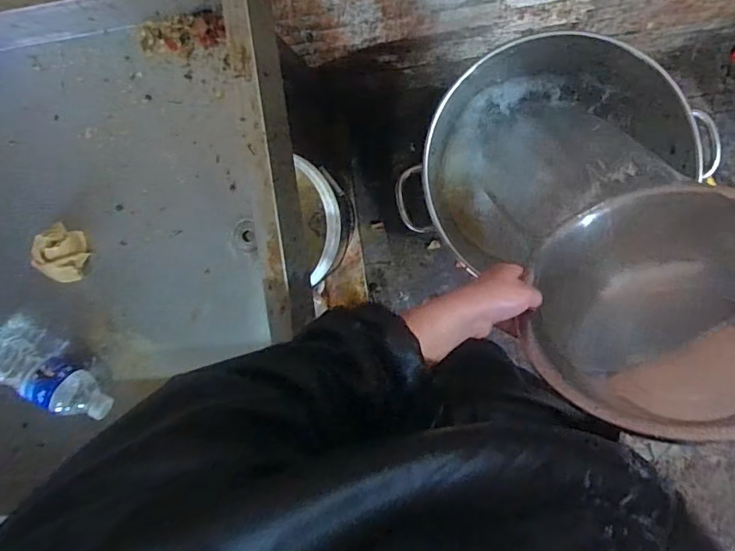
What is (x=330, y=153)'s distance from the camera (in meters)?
1.347

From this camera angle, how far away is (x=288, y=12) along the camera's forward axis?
816 mm

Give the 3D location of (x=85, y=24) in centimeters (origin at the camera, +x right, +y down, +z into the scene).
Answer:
(-39.0, -35.1, 69.7)

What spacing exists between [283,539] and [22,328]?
2.521 ft

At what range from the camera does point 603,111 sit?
0.890m

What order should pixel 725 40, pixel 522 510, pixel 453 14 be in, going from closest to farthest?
1. pixel 522 510
2. pixel 453 14
3. pixel 725 40

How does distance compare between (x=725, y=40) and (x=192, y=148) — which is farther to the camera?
(x=725, y=40)

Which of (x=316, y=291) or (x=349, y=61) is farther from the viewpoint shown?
(x=316, y=291)

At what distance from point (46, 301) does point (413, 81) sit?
0.957 m

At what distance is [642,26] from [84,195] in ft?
3.860

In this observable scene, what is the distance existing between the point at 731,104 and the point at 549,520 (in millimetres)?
1507

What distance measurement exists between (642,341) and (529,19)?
2.237ft

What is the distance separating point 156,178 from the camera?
76.2 centimetres

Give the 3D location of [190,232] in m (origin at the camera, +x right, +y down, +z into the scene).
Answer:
(-0.261, -0.068, 0.769)

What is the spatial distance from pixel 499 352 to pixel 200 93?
0.593m

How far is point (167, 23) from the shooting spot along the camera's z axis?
70.4cm

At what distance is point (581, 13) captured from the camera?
3.103ft

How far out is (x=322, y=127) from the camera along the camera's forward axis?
4.213ft

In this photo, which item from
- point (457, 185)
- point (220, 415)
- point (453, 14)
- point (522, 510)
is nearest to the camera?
point (522, 510)

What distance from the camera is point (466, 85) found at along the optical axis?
92.6 centimetres

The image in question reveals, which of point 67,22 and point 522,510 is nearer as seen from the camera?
point 522,510

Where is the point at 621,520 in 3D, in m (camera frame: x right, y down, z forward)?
(0.167, 0.158, 0.336)

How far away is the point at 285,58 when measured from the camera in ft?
3.605
